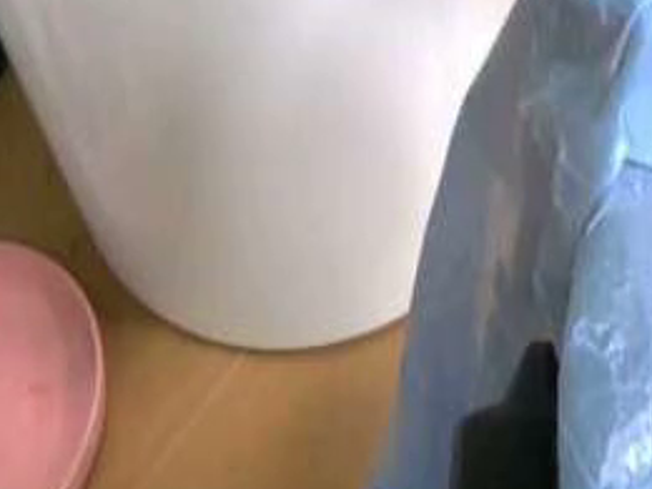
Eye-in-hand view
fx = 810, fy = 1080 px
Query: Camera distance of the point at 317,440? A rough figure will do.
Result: About 54 cm
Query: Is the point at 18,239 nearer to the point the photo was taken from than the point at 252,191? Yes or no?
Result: No
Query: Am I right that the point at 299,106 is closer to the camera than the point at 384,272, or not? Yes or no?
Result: Yes
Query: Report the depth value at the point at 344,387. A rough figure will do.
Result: About 56 cm
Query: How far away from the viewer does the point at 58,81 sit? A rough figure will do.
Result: About 49 cm
